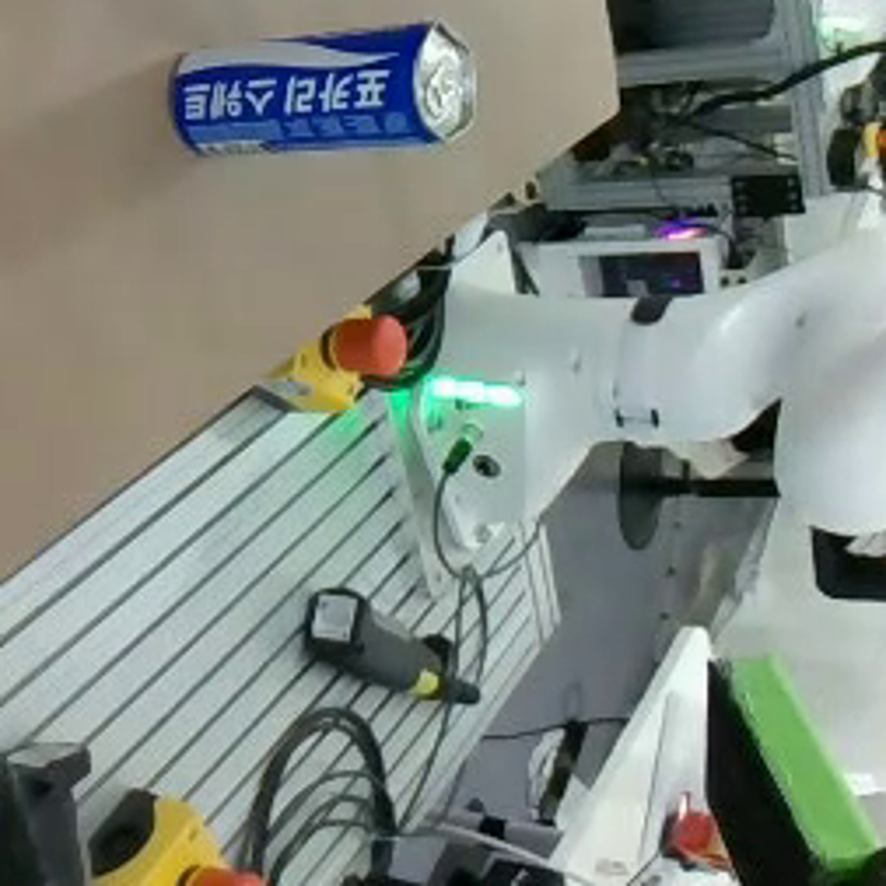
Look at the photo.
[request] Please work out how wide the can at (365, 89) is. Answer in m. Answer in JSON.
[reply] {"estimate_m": 0.049}
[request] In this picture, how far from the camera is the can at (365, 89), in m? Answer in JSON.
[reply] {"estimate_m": 0.519}
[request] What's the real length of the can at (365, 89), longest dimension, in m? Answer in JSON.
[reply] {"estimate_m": 0.139}
